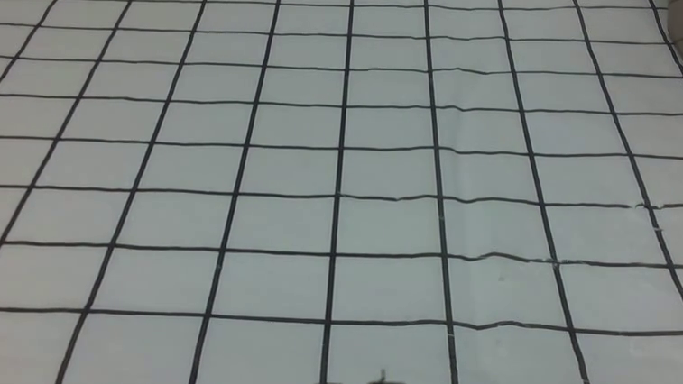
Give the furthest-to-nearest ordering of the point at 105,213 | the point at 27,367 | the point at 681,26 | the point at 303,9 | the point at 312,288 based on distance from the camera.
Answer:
1. the point at 303,9
2. the point at 681,26
3. the point at 105,213
4. the point at 312,288
5. the point at 27,367

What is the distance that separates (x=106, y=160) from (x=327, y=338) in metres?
0.156

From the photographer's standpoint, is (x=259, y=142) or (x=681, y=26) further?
(x=681, y=26)

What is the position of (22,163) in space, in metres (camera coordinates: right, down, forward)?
(-0.152, -0.013, 0.390)

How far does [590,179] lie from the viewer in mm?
384

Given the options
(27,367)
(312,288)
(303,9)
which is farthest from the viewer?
(303,9)

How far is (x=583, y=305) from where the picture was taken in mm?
319

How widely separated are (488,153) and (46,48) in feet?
0.854

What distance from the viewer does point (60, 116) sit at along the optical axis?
421 millimetres

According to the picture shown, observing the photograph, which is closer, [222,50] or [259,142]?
[259,142]

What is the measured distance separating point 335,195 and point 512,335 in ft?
0.359

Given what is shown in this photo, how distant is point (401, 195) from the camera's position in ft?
1.230

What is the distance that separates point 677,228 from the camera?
0.355m

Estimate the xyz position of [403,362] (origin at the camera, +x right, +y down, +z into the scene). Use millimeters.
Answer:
(23, 63, 297)

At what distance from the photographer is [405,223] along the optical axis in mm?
359

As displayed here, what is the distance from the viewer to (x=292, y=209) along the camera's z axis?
1.202ft

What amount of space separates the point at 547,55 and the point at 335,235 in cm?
19.8

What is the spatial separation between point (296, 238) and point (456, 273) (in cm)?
7.1

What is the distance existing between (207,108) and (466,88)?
0.139 meters

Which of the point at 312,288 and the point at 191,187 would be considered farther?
the point at 191,187

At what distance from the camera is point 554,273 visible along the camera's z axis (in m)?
0.334

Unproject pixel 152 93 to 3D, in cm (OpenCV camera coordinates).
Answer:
(-10.1, -5.3, 44.1)

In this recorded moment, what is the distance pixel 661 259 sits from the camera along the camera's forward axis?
0.341 metres
